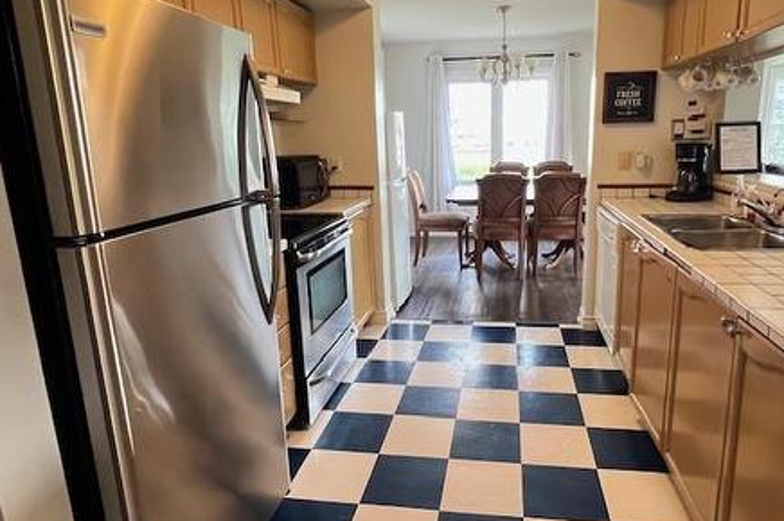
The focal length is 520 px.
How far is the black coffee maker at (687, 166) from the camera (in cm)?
294.7
